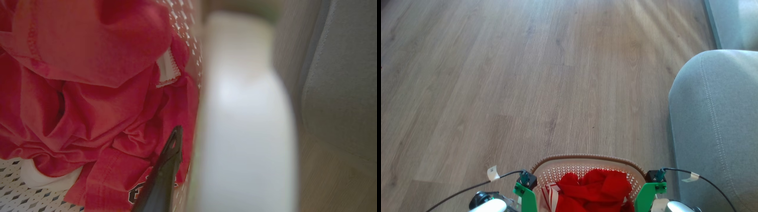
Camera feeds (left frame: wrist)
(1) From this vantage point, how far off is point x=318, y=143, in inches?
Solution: About 8.5 inches from the camera.
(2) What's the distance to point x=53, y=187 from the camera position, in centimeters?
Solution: Maybe 17.7 centimeters.
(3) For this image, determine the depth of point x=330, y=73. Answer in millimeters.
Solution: The depth is 221 millimeters.
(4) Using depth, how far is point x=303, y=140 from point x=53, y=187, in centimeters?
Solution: Somewhere around 36.7 centimeters.
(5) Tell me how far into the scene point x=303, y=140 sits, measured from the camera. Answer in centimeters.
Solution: Estimated at 23.5 centimeters.
